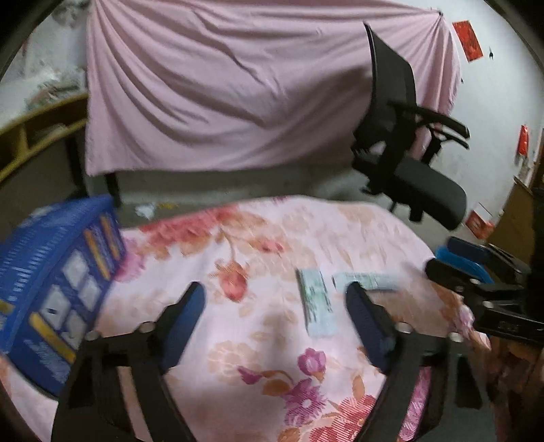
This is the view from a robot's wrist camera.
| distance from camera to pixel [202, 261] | 0.194 m. |
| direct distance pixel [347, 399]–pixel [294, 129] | 0.966 m. |
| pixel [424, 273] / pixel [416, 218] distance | 0.600 m. |
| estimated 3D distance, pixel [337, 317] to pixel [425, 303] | 0.113 m. |
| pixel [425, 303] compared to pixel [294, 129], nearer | Pixel [425, 303]. |
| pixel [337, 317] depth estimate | 0.164 m. |
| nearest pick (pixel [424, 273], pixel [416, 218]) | Pixel [424, 273]. |
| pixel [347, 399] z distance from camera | 0.101 m. |
